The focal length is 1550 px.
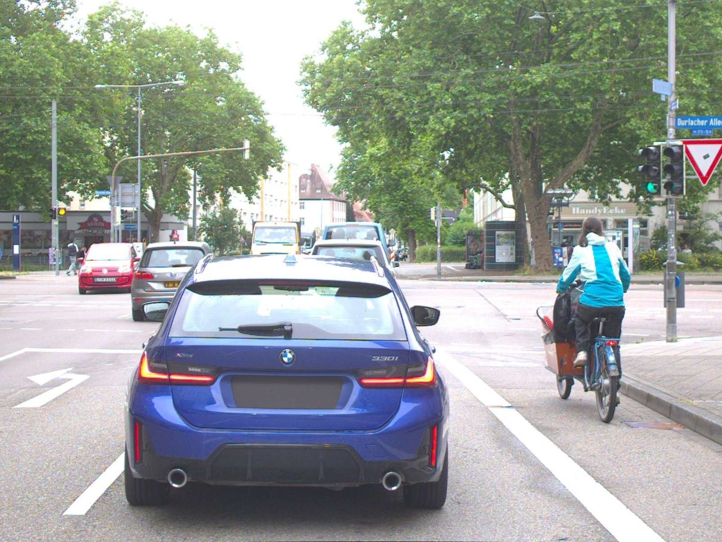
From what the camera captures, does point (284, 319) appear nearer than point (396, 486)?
No

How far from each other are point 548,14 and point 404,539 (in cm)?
6432

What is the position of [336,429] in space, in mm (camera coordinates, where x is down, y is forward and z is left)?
(789, 7772, 122)

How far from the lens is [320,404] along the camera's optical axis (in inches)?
307

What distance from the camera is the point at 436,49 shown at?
69.1 m

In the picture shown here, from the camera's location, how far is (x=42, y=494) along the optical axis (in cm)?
946

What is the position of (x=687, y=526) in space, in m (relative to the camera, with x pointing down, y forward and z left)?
(1.40, 8.55, -1.80)

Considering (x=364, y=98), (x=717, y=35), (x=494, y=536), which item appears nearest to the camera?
(x=494, y=536)

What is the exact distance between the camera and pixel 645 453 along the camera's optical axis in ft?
38.4

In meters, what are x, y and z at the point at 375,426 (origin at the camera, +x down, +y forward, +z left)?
(0.78, 7.80, -0.07)

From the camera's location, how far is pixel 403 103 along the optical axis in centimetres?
6661

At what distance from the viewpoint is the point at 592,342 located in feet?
46.2

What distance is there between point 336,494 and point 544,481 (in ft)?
9.03

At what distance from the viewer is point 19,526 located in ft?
27.3

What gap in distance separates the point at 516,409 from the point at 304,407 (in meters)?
7.01

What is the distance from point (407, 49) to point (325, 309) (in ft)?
205

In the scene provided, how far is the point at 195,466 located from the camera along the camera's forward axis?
789 cm

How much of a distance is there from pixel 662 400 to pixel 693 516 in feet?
20.5

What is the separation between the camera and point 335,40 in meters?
70.8

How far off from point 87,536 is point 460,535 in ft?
6.44

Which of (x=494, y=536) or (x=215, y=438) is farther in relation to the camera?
(x=494, y=536)

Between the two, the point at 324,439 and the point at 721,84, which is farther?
the point at 721,84

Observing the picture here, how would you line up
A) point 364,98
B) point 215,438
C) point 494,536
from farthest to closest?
point 364,98, point 494,536, point 215,438
